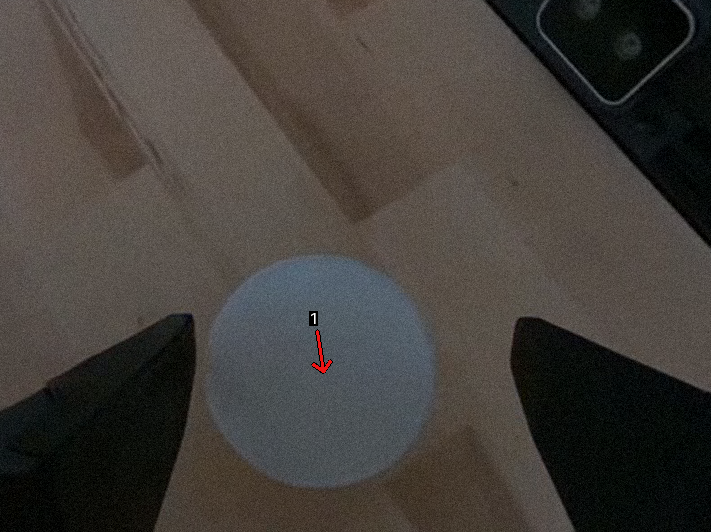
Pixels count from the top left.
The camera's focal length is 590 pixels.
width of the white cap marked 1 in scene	44 millimeters.
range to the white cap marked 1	109 millimeters.
